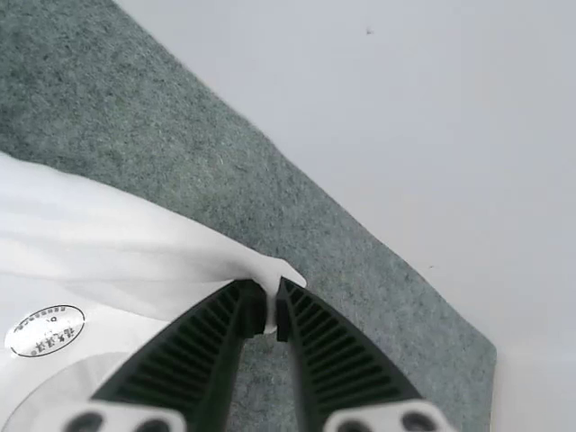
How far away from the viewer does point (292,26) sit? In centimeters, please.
24.4 centimeters
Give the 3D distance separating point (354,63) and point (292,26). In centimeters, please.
4.3 centimeters
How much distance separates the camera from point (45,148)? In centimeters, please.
23.1 centimeters
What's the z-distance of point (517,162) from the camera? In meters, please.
0.261 meters
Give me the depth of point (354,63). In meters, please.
0.248 meters
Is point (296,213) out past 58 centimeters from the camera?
no
